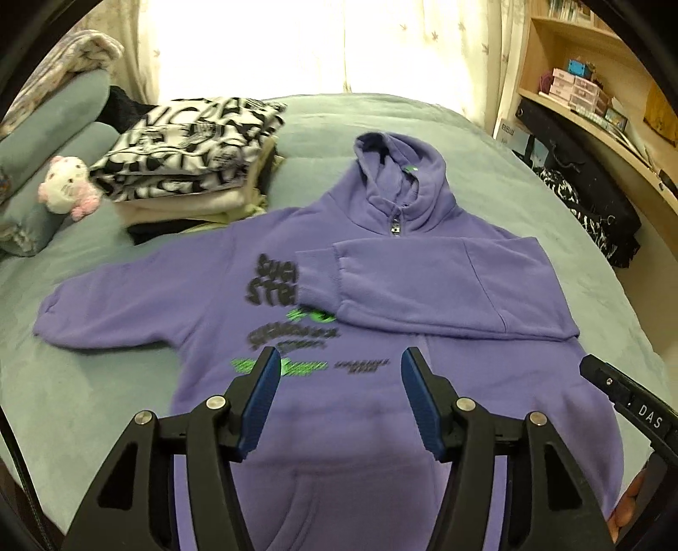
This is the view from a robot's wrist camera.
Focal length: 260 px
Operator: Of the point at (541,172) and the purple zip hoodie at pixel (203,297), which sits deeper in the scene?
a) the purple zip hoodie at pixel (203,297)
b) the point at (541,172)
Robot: b) the point at (541,172)
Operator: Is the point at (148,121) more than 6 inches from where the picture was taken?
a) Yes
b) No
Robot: a) Yes
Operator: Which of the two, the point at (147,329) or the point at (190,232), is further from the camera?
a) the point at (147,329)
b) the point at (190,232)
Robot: b) the point at (190,232)
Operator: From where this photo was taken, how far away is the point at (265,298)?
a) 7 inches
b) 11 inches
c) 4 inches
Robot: b) 11 inches
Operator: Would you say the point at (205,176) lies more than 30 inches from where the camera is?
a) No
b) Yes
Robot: a) No
